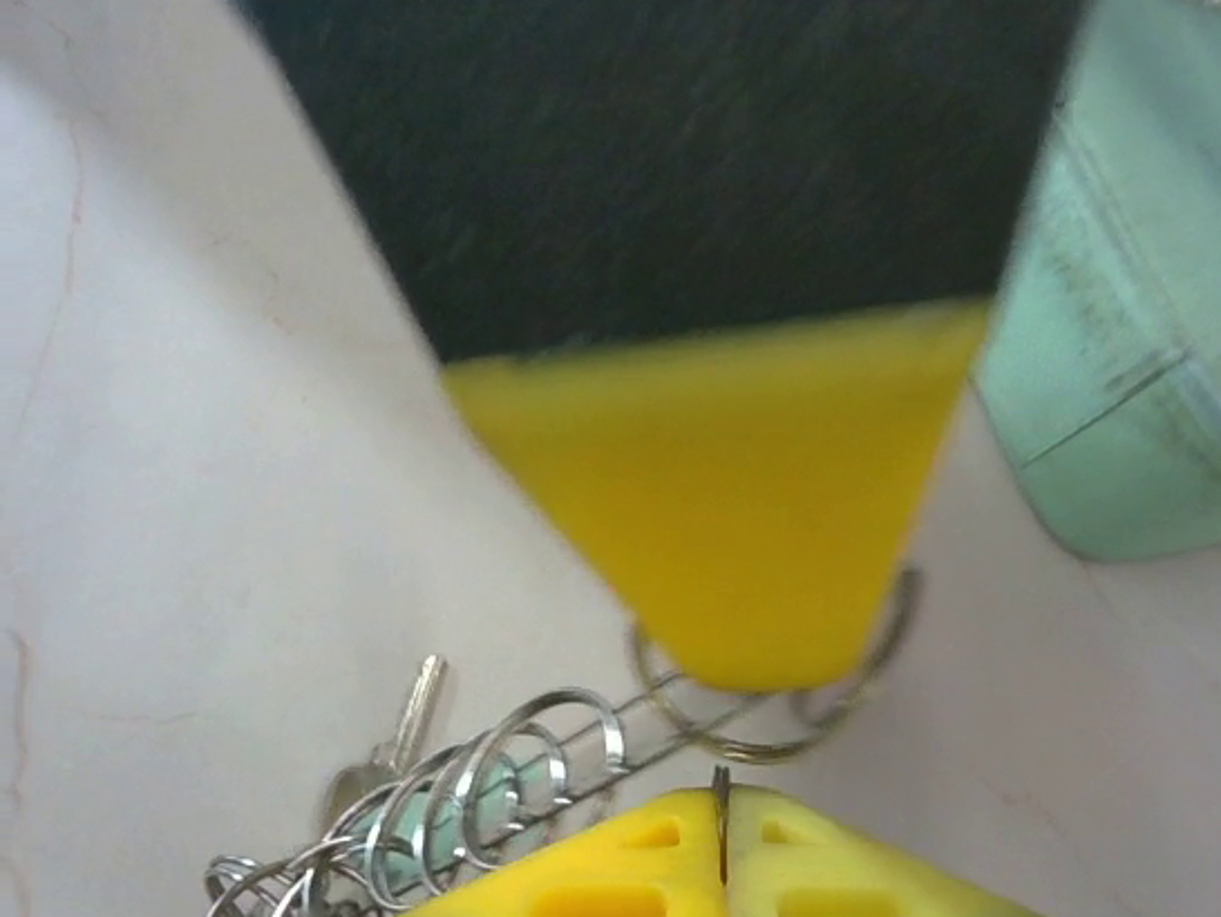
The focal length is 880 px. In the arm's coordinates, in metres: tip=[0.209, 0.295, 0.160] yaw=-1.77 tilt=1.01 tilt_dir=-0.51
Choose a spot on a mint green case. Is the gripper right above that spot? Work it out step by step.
Mint green case: pixel (1204, 370)
Where the gripper would land: (451, 907)
Gap right in the image: about 0.212 m
Gap up in the image: about 0.171 m
Image right, in the arm's axes = (cos(yaw), sin(yaw)) = (cos(-1.77), sin(-1.77)) = (-0.198, -0.980)
Image up, in the arm's axes = (-sin(yaw), cos(yaw)) = (0.980, -0.198)
Move = gap right * image right + gap up * image up = 0.212 * (-0.198, -0.980) + 0.171 * (0.980, -0.198) = (0.126, -0.242) m
Target = tip + move = (0.209, 0.295) + (0.126, -0.242) = (0.335, 0.053) m
Length of the move = sqrt(0.126^2 + (-0.242)^2) = 0.273 m
Lined up (within 0.02 m)? 0.273 >= 0.02, so no
